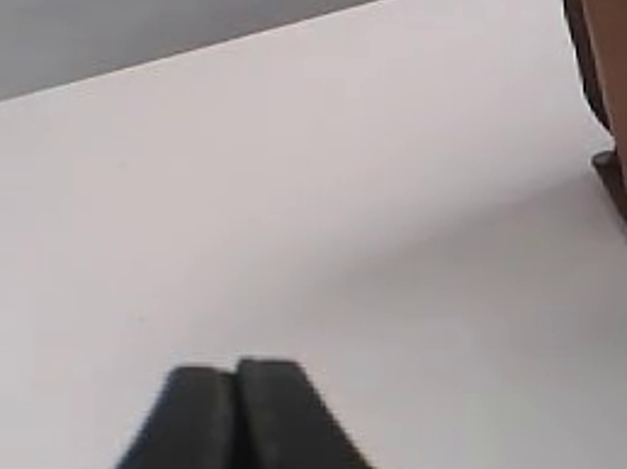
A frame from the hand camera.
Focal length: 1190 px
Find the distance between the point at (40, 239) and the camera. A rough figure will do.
Around 58 centimetres

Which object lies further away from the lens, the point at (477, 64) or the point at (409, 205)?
The point at (477, 64)

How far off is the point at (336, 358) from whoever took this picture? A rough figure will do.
Around 44 centimetres

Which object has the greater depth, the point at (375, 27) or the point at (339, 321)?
The point at (375, 27)

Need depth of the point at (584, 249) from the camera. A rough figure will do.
Around 44 centimetres

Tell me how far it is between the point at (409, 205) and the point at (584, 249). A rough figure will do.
Around 8 centimetres

